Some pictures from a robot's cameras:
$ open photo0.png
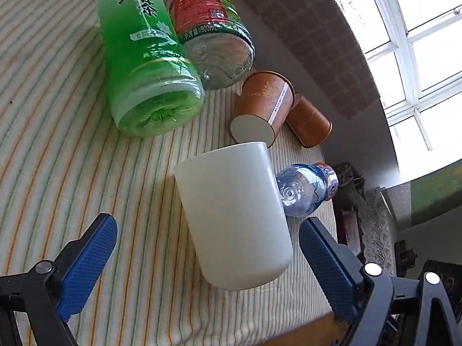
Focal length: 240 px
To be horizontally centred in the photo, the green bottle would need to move right.
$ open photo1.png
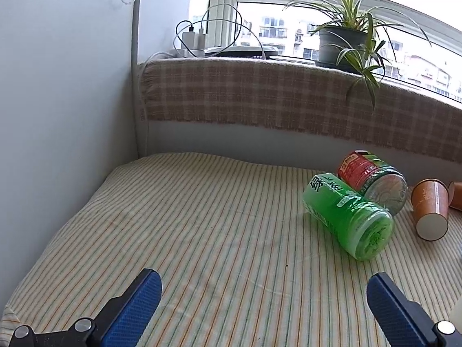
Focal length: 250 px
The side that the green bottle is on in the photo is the right.
